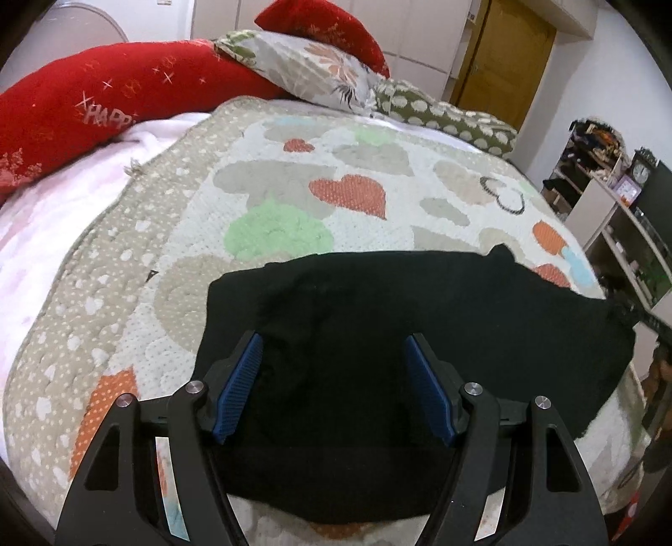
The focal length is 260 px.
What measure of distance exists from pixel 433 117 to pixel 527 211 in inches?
13.48

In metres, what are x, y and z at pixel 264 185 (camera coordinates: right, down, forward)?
(-0.076, -0.099, 0.269)

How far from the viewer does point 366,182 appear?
0.31 m

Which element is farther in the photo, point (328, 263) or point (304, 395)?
point (328, 263)

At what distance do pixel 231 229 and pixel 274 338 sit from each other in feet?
0.41

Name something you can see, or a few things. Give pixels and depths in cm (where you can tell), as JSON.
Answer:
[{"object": "wooden door", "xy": [504, 55]}, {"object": "green spotted pillow", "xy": [444, 117], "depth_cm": 53.1}, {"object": "heart-patterned quilt", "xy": [357, 209], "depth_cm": 26.7}, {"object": "floral pillow", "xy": [311, 71], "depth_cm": 44.7}]

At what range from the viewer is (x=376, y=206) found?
277mm

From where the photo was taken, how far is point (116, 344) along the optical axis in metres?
0.13

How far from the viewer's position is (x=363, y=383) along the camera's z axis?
5.10 inches

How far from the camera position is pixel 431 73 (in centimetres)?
146.3

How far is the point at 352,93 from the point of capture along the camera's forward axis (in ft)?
1.61

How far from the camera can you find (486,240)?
0.916 feet

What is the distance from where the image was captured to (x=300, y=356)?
131 mm

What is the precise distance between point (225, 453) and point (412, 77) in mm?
2264

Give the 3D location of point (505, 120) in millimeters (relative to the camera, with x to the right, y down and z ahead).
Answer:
(1989, -1775, 2088)

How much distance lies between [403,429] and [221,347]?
0.351 feet

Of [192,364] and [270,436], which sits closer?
[270,436]

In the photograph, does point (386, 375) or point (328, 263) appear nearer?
point (386, 375)
